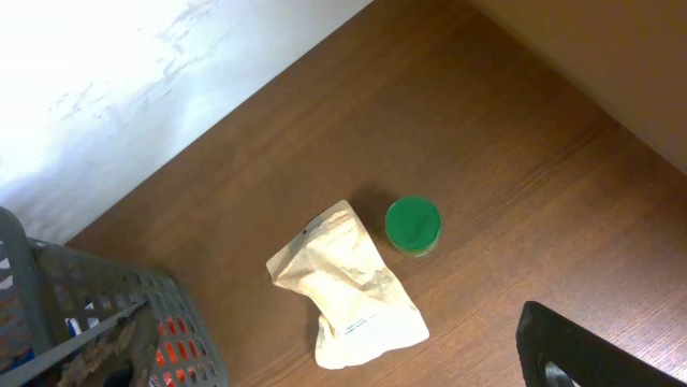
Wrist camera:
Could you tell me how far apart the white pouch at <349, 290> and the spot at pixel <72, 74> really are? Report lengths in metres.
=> ~0.435 m
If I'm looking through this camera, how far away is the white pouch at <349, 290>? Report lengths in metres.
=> ~0.449 m
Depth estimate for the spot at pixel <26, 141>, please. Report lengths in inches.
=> ~17.8 in
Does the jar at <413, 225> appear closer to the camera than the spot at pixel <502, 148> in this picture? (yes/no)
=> yes
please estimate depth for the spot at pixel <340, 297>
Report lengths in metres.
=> ~0.446 m
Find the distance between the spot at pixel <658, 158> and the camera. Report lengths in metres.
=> ~0.449 m
